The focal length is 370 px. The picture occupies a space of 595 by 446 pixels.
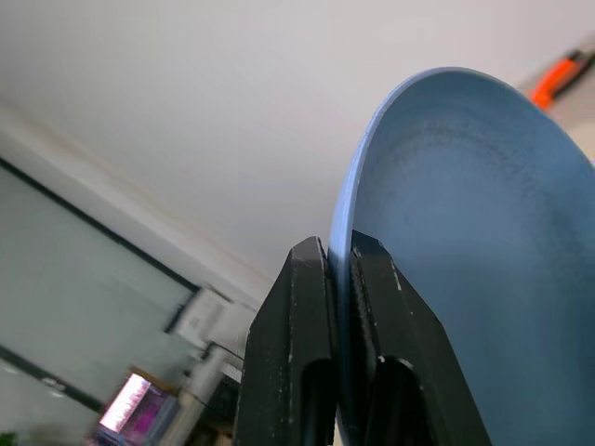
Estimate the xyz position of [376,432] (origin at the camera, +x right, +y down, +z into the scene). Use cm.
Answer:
(1.4, 3.6, 6.2)

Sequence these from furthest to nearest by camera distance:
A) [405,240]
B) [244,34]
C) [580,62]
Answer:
[244,34]
[580,62]
[405,240]

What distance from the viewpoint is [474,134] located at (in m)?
0.158

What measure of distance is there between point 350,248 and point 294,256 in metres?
0.012

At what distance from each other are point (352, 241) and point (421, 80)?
0.264 feet

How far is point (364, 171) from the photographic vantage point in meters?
0.117

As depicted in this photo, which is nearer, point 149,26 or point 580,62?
point 580,62

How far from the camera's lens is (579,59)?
519 mm

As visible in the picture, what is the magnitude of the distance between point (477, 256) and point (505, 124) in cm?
6.4

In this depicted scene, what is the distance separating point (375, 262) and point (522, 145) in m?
0.140

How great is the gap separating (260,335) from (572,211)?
0.185 metres

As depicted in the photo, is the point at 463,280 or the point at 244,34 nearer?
the point at 463,280

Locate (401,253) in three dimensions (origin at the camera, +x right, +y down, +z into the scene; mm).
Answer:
(38, 11, 128)

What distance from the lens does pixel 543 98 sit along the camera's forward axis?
20.92 inches

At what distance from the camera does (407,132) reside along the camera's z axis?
0.440 ft

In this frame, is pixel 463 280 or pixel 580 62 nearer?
pixel 463 280

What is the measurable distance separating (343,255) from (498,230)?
0.113 m

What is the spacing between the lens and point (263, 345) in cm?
6.1

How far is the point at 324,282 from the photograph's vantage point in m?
0.070

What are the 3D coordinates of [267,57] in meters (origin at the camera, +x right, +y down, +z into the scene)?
(-0.057, -0.372, 0.820)

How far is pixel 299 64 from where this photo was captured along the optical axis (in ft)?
2.640

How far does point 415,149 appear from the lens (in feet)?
0.447

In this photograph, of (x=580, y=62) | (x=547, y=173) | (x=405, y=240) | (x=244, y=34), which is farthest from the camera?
(x=244, y=34)
